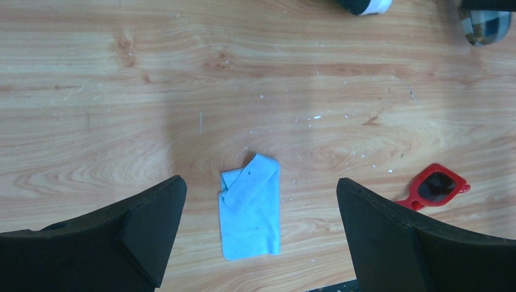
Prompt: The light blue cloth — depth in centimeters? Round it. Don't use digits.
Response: twenty-eight centimetres

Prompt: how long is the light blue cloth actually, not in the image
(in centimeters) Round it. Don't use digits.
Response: eleven centimetres

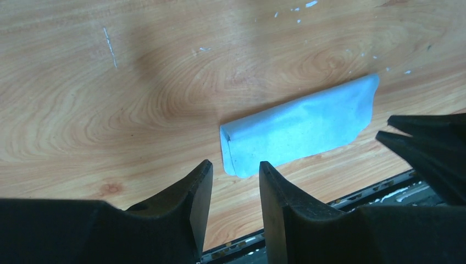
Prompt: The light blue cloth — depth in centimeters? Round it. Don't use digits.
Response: twenty-one centimetres

